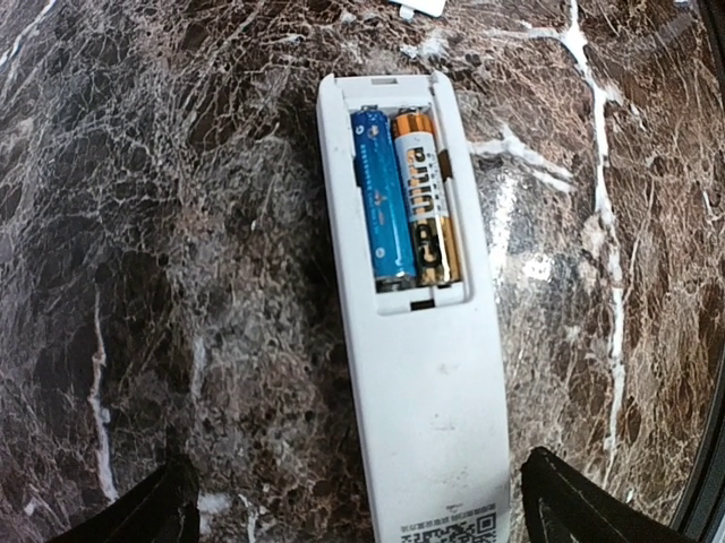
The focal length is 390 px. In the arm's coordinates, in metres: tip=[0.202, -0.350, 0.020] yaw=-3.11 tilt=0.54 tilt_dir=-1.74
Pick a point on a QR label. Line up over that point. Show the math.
QR label: pixel (471, 526)
Going straight down, the gripper lands at: (362, 478)
Gap right in the image ~ 0.026 m
Gap up in the image ~ -0.012 m
Image right, in the arm's axes = (cos(yaw), sin(yaw)) = (cos(-3.11), sin(-3.11)) = (-1.000, -0.032)
Image up, in the arm's axes = (-sin(yaw), cos(yaw)) = (0.032, -1.000)
Move = gap right * image right + gap up * image up = 0.026 * (-1.000, -0.032) + (-0.012) * (0.032, -1.000) = (-0.026, 0.011) m
Target = tip + move = (0.202, -0.350) + (-0.026, 0.011) = (0.176, -0.339) m
Distance to move = sqrt((-0.026)**2 + 0.011**2) = 0.028 m
Lined up before the move (within 0.02 m)? 0.028 >= 0.02, so no
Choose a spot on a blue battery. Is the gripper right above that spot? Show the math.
Blue battery: pixel (376, 161)
Going straight down, the gripper lands at: (362, 478)
Gap right in the image ~ 0.002 m
Gap up in the image ~ 0.079 m
Image right, in the arm's axes = (cos(yaw), sin(yaw)) = (cos(-3.11), sin(-3.11)) = (-1.000, -0.032)
Image up, in the arm's axes = (-sin(yaw), cos(yaw)) = (0.032, -1.000)
Move = gap right * image right + gap up * image up = 0.002 * (-1.000, -0.032) + 0.079 * (0.032, -1.000) = (0.001, -0.079) m
Target = tip + move = (0.202, -0.350) + (0.001, -0.079) = (0.203, -0.429) m
Distance to move = sqrt(0.001**2 + (-0.079)**2) = 0.079 m
Lined up (within 0.02 m)? 0.079 >= 0.02, so no
